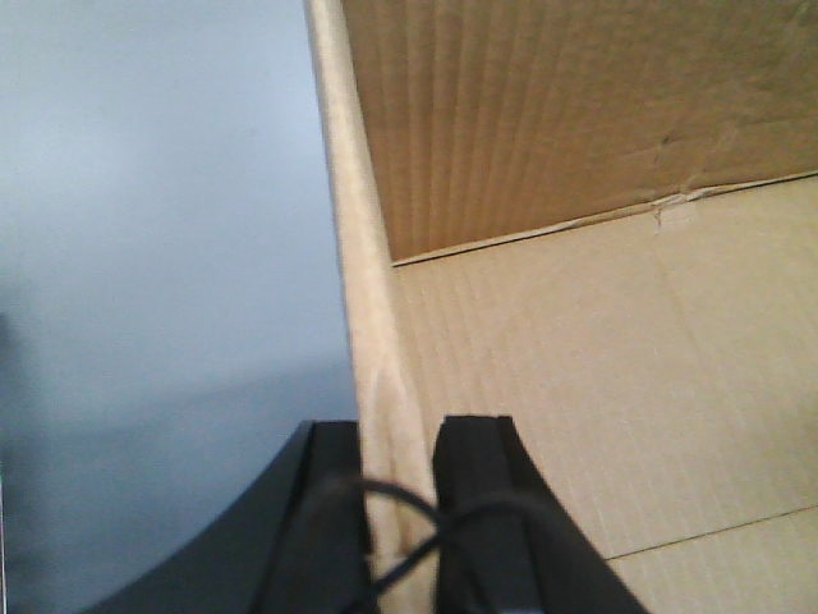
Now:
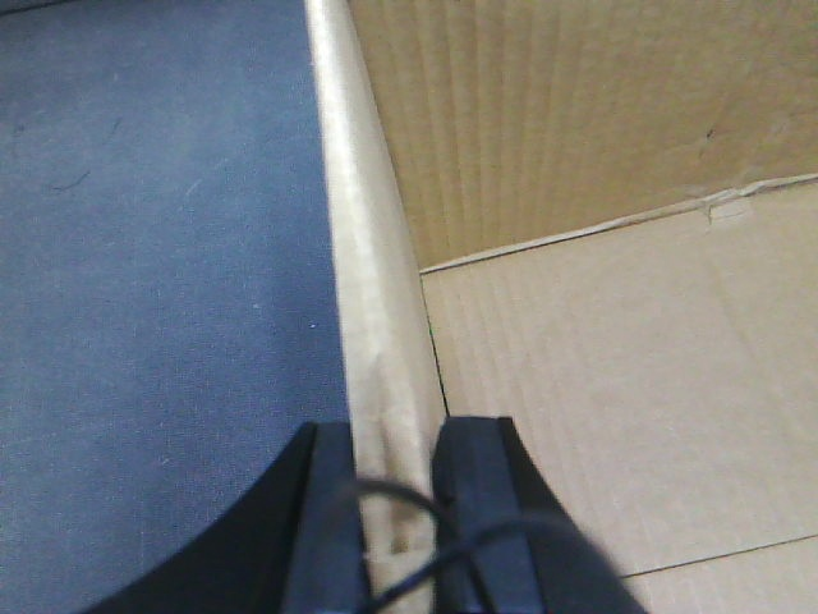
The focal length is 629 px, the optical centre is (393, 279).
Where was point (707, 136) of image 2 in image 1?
[663, 142]
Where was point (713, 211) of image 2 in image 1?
[663, 214]
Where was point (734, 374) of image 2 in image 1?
[681, 371]
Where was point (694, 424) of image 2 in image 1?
[645, 419]
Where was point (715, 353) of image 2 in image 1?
[663, 352]
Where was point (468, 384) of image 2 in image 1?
[431, 381]
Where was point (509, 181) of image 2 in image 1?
[478, 181]
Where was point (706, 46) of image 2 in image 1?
[672, 60]
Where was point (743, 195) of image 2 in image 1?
[689, 199]
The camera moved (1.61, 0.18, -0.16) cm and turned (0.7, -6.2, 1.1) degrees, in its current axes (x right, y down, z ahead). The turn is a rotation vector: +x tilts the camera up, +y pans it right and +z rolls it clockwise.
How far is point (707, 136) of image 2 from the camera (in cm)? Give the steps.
Match in image 1: (663, 142)
Lens distortion: small
With the camera's turn undone = (663, 142) rotated by (-0.7, 6.2, -1.1) degrees = (744, 137)
Shift in x = 744 − 707 = 37 px
Pixels from centre = 744 − 393 = 351 px
Depth = (focal length × move right − pixels from centre × move ahead) / shift = (629 × 1.61 − 351 × (-0.16)) / 37 = (1012.69 − (-56.16)) / 37 = 1068.85 / 37 = 28.9 cm
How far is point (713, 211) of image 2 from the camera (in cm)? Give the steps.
Match in image 1: (663, 214)
Lens distortion: small
With the camera's turn undone = (663, 214) rotated by (-0.7, 6.2, -1.1) degrees = (746, 212)
Shift in x = 746 − 713 = 33 px
Pixels from centre = 746 − 393 = 353 px
Depth = (focal length × move right − pixels from centre × move ahead) / shift = (629 × 1.61 − 353 × (-0.16)) / 33 = (1012.69 − (-56.48)) / 33 = 1069.17 / 33 = 32.4 cm
